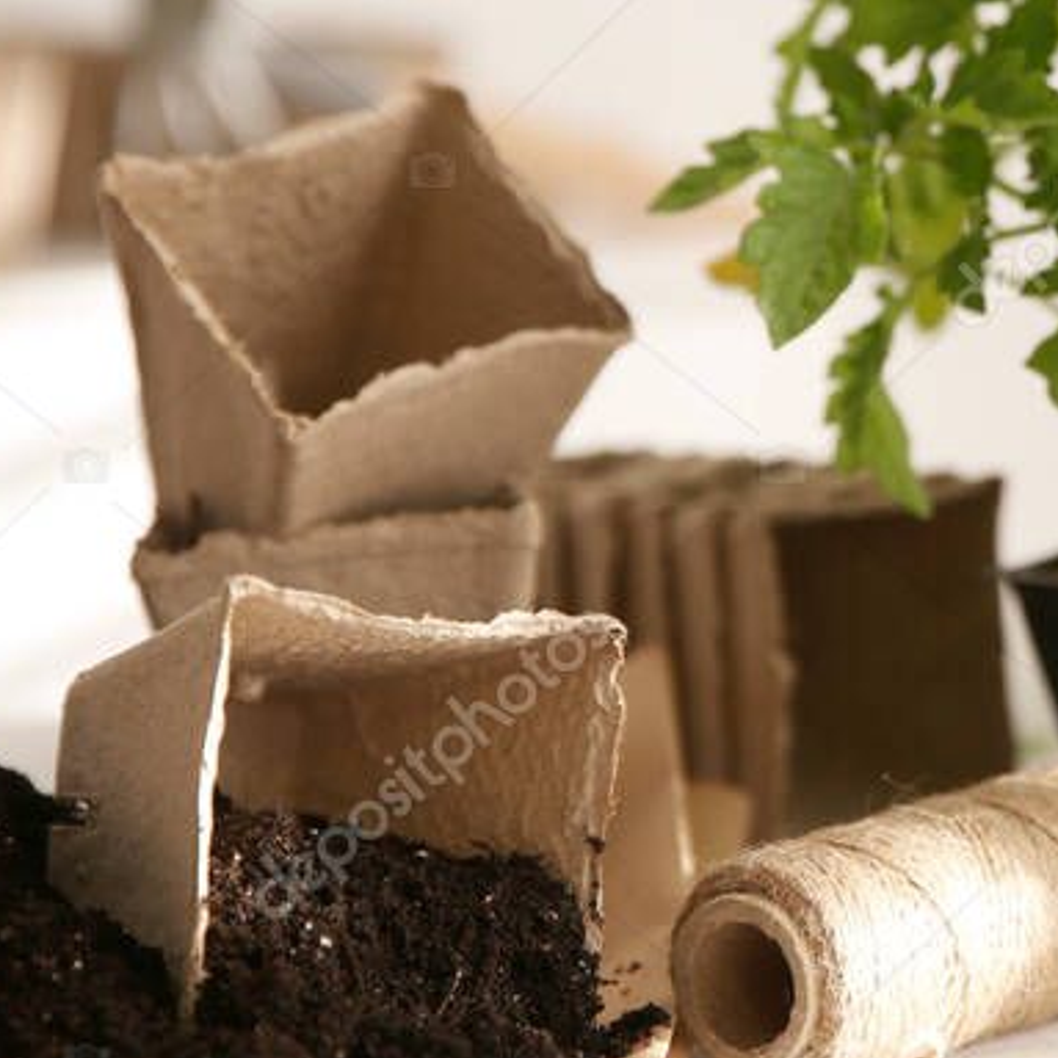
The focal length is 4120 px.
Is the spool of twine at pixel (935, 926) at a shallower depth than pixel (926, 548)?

Yes

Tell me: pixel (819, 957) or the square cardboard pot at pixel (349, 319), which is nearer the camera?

pixel (819, 957)

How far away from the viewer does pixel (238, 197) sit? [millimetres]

823

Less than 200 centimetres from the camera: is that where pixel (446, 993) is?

Yes

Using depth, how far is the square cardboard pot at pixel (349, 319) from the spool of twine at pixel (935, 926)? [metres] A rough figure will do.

0.20

